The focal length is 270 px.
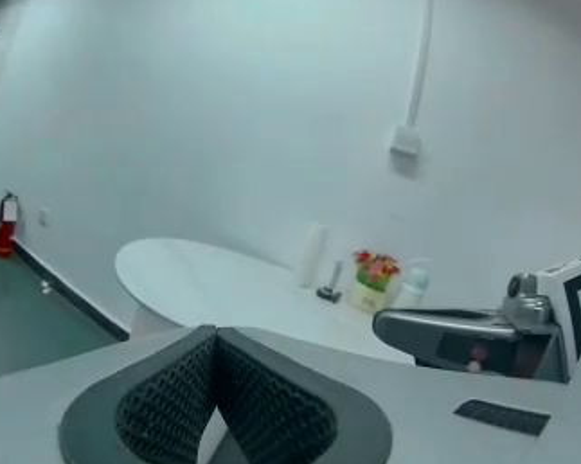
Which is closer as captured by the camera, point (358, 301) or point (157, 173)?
point (358, 301)

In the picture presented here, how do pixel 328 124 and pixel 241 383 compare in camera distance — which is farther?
pixel 328 124

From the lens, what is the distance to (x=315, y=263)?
35.93 inches

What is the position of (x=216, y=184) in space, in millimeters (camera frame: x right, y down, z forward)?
(-292, -191, 1055)

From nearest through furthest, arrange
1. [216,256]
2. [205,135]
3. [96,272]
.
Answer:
[216,256]
[205,135]
[96,272]

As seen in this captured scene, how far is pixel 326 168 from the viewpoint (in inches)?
39.33

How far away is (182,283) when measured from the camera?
2.009ft

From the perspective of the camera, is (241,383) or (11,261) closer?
(241,383)

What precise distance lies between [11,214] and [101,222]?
0.787 meters

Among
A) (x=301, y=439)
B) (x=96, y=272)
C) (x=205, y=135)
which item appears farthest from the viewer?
(x=96, y=272)

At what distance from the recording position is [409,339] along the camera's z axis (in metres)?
0.207

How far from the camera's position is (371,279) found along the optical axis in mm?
891

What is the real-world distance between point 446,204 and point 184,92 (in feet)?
3.740

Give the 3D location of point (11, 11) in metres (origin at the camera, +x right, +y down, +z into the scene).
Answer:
(-2.476, -2.063, 1.137)

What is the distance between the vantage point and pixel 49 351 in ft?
2.995

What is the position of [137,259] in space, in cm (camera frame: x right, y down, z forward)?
(-38.2, 8.1, 61.9)

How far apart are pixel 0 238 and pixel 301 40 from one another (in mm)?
2123

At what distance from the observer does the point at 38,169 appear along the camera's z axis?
1200mm

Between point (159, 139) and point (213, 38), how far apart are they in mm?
528

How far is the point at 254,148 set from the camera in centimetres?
102.1

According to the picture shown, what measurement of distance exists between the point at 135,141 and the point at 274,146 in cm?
67.5

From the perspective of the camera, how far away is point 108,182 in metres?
1.130

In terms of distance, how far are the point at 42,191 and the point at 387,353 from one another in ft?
6.265
